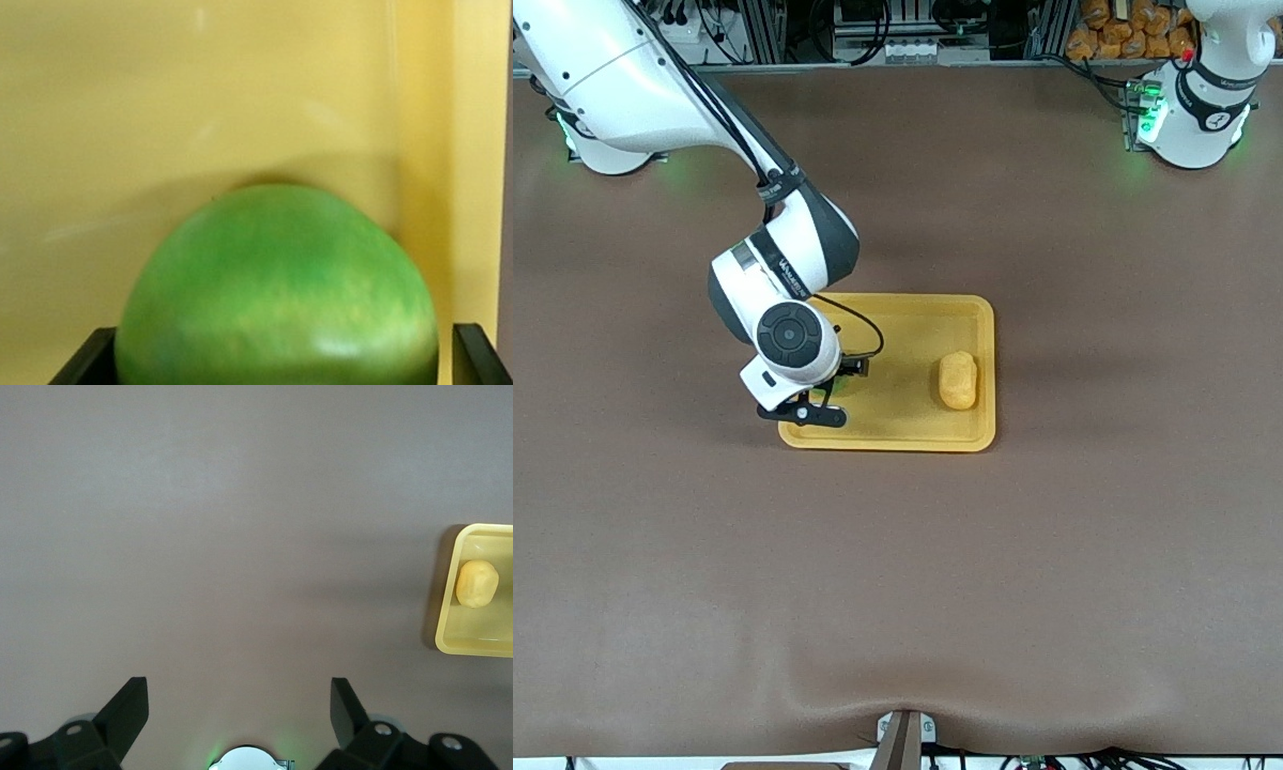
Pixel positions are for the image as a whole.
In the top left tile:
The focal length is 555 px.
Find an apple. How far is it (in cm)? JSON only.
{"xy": [276, 325], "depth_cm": 11.4}
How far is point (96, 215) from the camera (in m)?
0.169
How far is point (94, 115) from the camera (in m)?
0.156
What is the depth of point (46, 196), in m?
0.165
